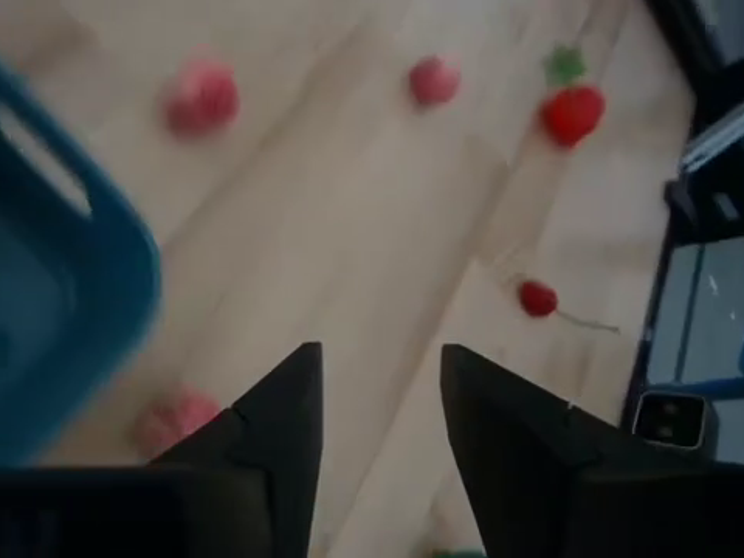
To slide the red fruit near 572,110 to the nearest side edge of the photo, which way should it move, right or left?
right

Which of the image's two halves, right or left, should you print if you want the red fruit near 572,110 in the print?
right

